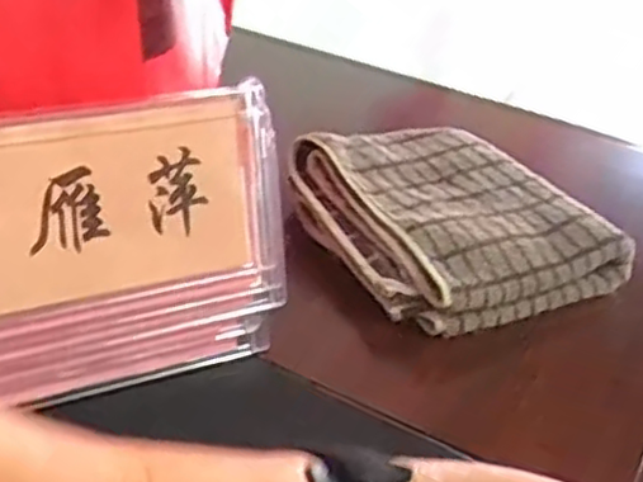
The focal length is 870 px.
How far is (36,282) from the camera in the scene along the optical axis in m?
0.419

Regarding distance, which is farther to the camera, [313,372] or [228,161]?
[313,372]

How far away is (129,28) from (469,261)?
23.9 cm

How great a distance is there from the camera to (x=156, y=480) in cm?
23.9

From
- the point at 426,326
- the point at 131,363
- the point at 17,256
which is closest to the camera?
the point at 17,256

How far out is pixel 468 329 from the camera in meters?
0.529

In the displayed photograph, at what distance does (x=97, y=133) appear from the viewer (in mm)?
413

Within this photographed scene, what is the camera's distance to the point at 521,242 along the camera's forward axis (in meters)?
0.546

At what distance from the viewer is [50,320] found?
1.407 ft

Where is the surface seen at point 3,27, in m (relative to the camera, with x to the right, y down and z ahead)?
(-0.163, -0.109, 0.440)

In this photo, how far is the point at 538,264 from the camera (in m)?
0.538

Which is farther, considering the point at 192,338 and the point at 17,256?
the point at 192,338

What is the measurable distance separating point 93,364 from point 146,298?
0.154 ft

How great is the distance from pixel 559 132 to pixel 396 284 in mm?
316

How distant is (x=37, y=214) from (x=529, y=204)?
324mm

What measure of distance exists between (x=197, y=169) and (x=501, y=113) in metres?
0.426

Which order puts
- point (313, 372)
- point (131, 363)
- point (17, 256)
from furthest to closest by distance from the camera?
point (313, 372)
point (131, 363)
point (17, 256)

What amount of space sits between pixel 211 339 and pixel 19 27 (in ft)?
0.636

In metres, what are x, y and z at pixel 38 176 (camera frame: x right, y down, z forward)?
(-0.134, -0.030, 0.408)

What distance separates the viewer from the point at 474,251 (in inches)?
20.89

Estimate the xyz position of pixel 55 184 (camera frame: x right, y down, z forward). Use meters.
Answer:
(-0.127, -0.027, 0.411)

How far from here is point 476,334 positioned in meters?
0.533

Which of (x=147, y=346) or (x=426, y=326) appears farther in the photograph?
(x=426, y=326)
